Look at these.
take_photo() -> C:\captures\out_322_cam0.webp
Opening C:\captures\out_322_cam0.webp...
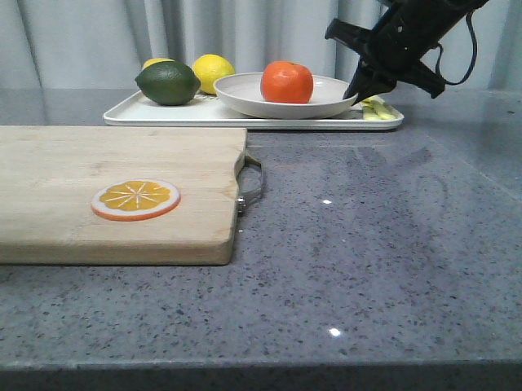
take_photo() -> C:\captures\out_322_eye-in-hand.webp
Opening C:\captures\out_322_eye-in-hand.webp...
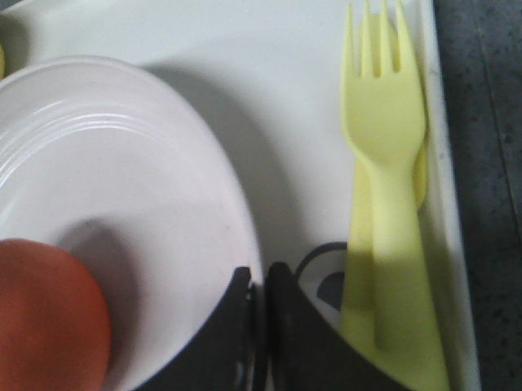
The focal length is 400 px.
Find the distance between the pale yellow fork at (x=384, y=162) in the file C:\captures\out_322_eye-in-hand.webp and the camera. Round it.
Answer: approximately 0.12 metres
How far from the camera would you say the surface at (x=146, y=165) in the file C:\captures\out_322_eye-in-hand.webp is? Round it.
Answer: approximately 0.16 metres
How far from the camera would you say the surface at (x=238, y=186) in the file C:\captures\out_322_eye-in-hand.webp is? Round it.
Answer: approximately 0.14 metres
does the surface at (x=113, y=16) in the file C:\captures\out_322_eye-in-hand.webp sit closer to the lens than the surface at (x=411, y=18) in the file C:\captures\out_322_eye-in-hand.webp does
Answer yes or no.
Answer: no
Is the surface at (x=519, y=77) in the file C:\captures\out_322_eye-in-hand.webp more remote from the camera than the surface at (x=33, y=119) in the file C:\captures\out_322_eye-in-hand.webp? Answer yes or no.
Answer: no
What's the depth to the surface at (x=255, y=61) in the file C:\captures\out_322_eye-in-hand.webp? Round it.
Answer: approximately 0.17 metres
